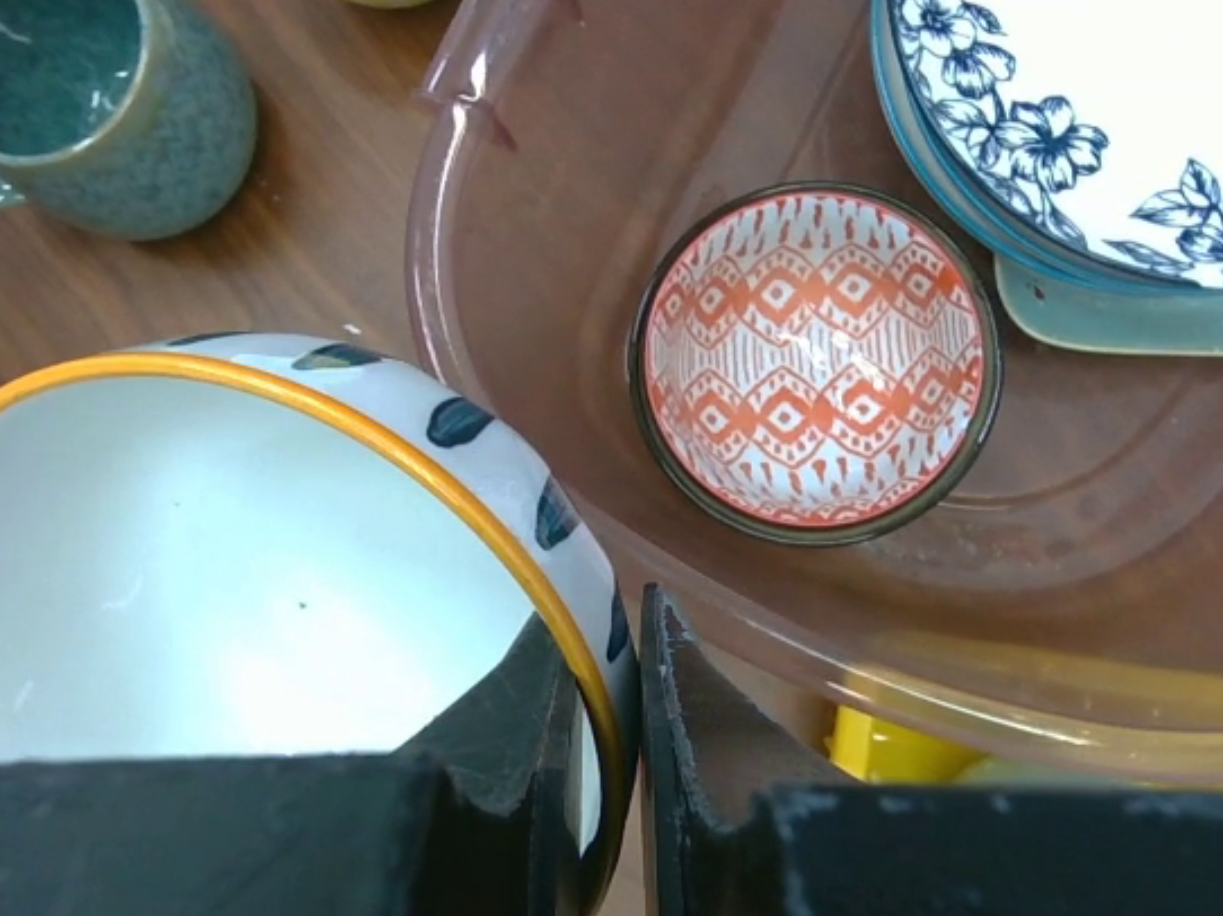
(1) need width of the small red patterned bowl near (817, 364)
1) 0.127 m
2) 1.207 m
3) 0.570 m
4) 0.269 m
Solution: 1
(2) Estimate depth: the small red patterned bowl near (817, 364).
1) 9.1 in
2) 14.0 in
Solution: 2
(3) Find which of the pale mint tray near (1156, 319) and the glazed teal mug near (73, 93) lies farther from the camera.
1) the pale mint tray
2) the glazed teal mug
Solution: 2
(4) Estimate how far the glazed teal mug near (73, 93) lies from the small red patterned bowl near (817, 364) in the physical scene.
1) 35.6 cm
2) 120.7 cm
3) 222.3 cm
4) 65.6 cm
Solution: 1
